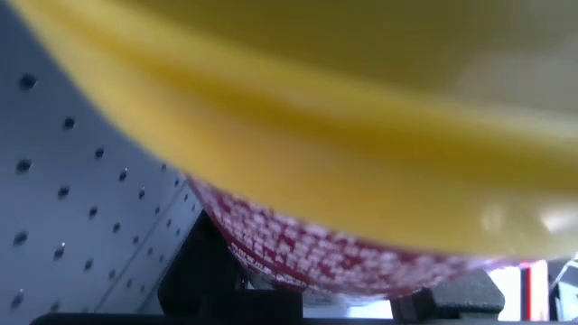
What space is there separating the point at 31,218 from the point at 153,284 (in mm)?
137

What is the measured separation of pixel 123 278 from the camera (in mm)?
205

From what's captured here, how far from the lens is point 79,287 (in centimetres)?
17.0

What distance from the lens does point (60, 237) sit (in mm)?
147

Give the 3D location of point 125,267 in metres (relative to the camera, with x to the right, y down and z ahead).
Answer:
(-0.114, 0.072, 0.204)

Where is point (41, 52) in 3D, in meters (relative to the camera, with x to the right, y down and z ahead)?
(-0.095, -0.042, 0.111)

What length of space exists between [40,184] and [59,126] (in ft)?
0.088

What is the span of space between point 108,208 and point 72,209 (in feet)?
0.078

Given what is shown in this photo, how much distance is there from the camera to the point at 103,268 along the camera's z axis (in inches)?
7.22

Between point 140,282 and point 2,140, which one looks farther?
point 140,282

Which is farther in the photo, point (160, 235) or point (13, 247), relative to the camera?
point (160, 235)

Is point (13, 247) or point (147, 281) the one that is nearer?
point (13, 247)

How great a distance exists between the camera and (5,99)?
0.106 meters

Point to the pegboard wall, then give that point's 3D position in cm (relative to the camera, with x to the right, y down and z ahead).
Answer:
[72,180], at (-10.6, 0.8, 14.3)

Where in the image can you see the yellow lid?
(316, 108)

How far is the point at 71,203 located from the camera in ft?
0.481

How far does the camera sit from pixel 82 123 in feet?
0.451

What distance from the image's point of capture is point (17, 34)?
0.337 feet

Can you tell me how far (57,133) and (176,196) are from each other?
115mm
